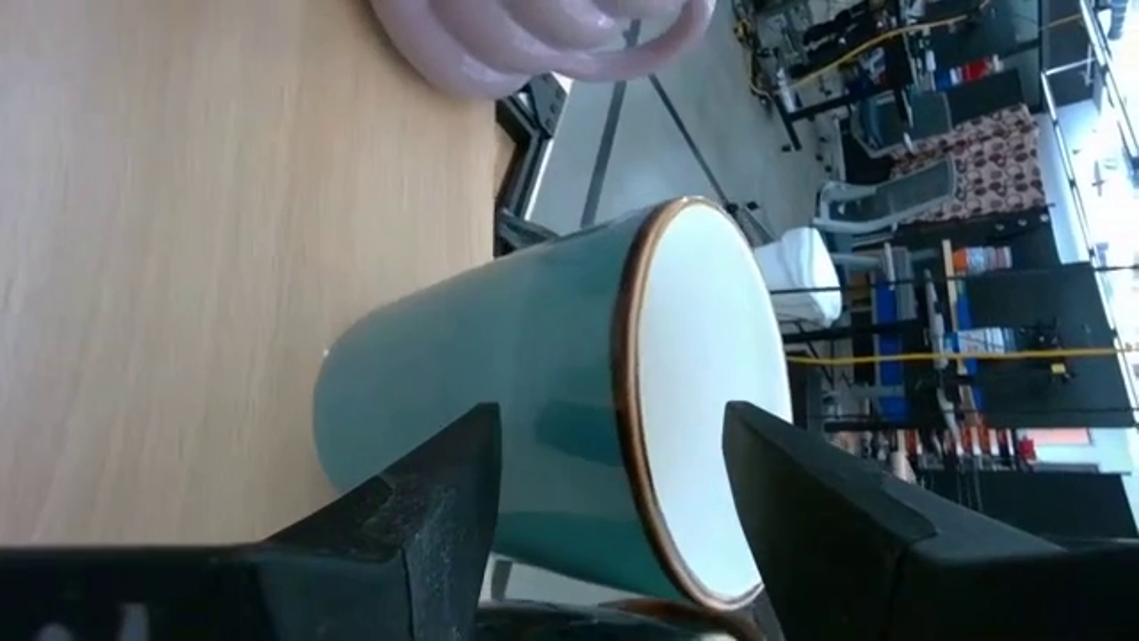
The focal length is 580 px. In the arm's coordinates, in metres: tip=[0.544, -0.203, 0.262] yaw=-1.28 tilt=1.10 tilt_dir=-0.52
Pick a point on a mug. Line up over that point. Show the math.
Mug: at (570, 392)
Going straight down, the gripper lands at: (595, 423)
Gap right in the image ≈ -0.007 m
Gap up in the image ≈ 0.006 m
Image right, in the arm's axes = (cos(yaw), sin(yaw)) = (cos(-1.28), sin(-1.28)) = (0.287, -0.958)
Image up, in the arm's axes = (-sin(yaw), cos(yaw)) = (0.958, 0.287)
Move = gap right × image right + gap up × image up = -0.007 × (0.287, -0.958) + 0.006 × (0.958, 0.287) = (0.004, 0.008) m
Goal = tip + move = (0.544, -0.203) + (0.004, 0.008) = (0.548, -0.195) m
Distance to move = √(0.004² + 0.008²) = 0.009 m
Already lined up (within 0.02 m)? 0.009 < 0.02, so yes
